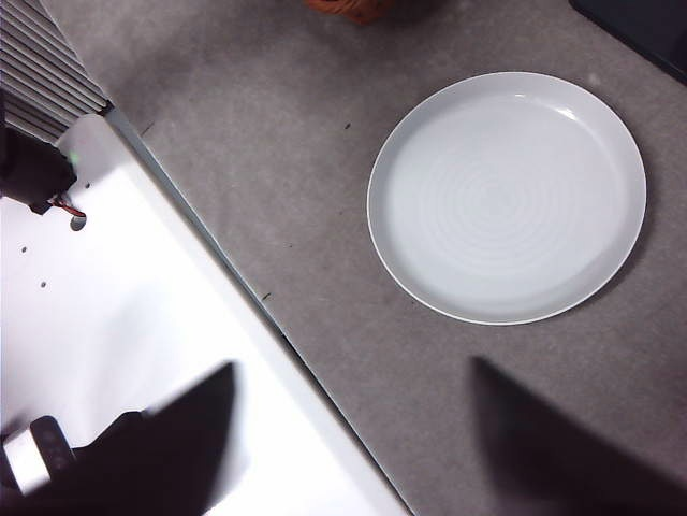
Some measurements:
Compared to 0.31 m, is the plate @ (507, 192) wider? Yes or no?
no

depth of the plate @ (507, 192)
roughly 350 mm

